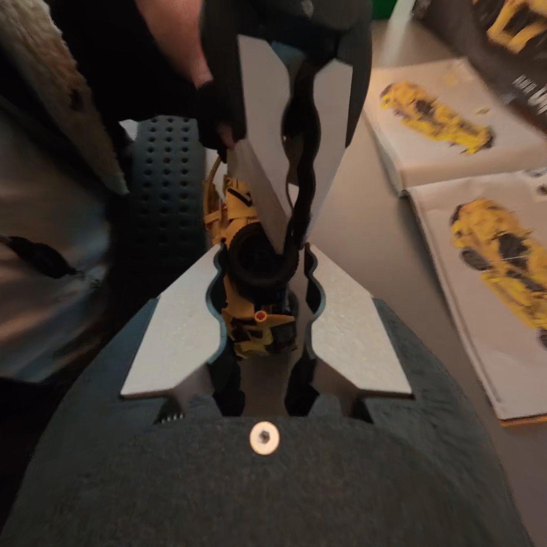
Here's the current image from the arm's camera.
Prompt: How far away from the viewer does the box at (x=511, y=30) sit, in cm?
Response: 35.5 cm

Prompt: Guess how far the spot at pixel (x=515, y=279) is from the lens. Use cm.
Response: 26.5 cm

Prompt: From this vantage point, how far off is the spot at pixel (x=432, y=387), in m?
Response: 0.064 m

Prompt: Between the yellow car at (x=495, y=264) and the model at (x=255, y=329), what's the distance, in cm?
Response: 28.6 cm

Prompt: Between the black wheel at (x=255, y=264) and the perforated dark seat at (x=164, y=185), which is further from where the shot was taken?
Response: the perforated dark seat

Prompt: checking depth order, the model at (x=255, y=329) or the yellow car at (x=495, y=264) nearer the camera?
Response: the model

